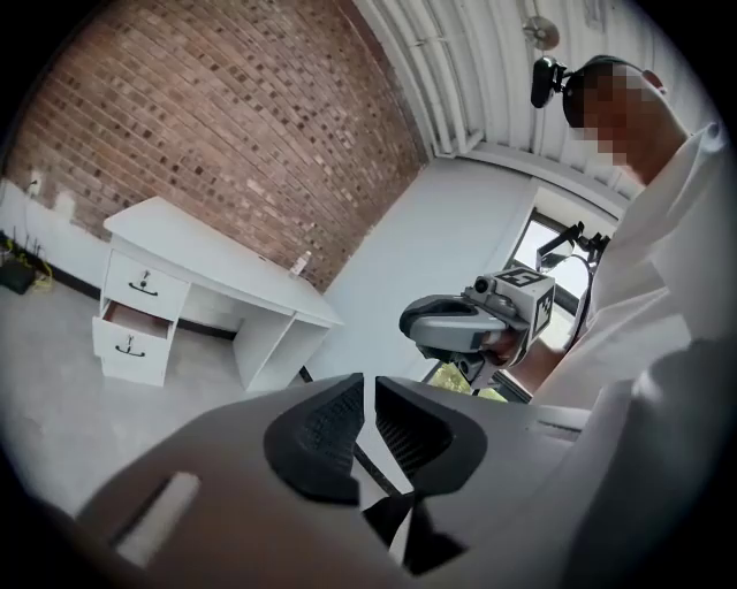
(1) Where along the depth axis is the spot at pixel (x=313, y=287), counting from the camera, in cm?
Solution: Somewhere near 161.0 centimetres.
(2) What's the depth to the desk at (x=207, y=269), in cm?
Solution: 49.5 centimetres from the camera.
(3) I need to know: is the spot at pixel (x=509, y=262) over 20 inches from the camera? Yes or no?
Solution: Yes.
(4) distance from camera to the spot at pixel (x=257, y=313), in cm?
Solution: The depth is 111.6 centimetres.
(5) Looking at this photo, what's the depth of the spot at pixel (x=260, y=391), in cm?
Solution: It's about 105.8 centimetres away.
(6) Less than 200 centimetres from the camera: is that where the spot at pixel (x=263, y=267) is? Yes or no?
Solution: Yes.
